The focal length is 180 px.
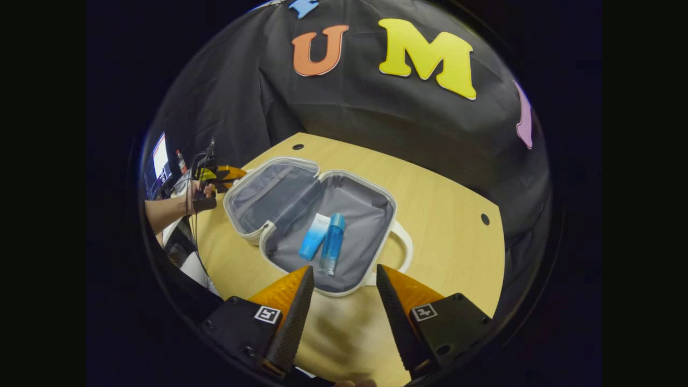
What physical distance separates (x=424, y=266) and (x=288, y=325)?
36.0 centimetres

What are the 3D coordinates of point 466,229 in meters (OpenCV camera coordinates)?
(0.357, 0.062, 0.408)

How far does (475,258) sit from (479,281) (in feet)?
0.243

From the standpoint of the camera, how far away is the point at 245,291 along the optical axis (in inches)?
11.93

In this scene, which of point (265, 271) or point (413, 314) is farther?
point (265, 271)

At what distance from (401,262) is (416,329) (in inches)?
12.63

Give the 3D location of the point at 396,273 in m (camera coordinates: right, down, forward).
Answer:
(0.045, 0.058, 0.129)

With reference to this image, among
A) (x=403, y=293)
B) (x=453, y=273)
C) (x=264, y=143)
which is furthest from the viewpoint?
(x=264, y=143)

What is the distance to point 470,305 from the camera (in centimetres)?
6.5

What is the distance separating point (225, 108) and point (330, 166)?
1.968 ft

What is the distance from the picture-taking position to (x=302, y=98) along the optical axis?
0.539 metres

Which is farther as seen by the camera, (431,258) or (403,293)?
(431,258)

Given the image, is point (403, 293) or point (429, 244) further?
point (429, 244)

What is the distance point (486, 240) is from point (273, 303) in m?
0.542

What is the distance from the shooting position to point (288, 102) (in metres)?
0.551

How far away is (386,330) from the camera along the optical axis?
10.14 inches

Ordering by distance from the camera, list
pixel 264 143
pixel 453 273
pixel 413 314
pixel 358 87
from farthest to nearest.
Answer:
pixel 264 143
pixel 358 87
pixel 453 273
pixel 413 314

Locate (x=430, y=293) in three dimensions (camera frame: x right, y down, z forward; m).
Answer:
(0.061, 0.064, 0.097)

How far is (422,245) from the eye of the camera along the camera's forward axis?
388mm

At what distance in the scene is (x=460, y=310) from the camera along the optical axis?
6.4 centimetres

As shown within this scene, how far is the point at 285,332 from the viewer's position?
6.6cm

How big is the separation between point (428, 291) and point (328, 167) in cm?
53.8

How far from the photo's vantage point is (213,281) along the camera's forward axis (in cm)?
31.1
